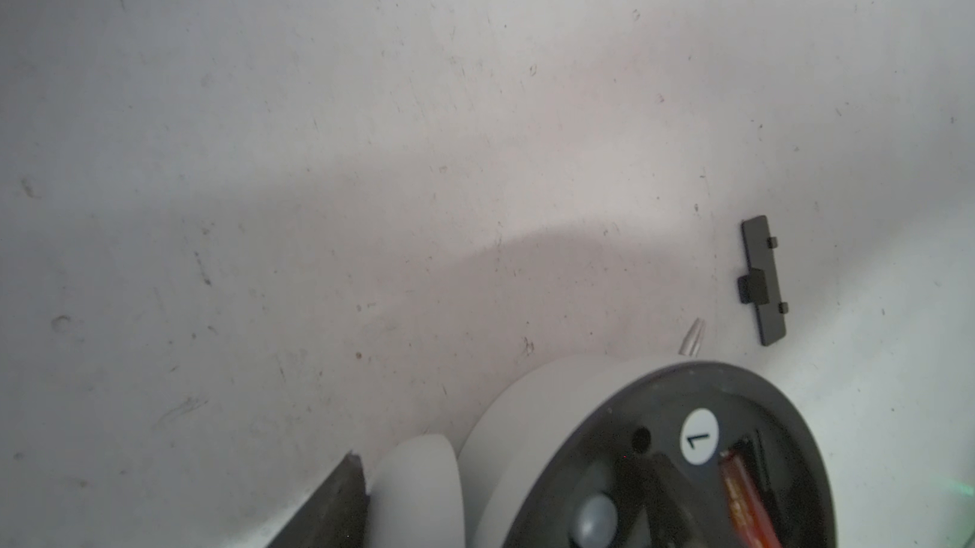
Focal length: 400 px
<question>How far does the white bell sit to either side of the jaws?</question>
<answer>0.4 inches to the left.</answer>
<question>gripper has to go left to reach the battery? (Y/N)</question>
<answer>N</answer>
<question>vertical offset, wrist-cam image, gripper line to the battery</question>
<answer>I'd say 0.8 inches down.</answer>
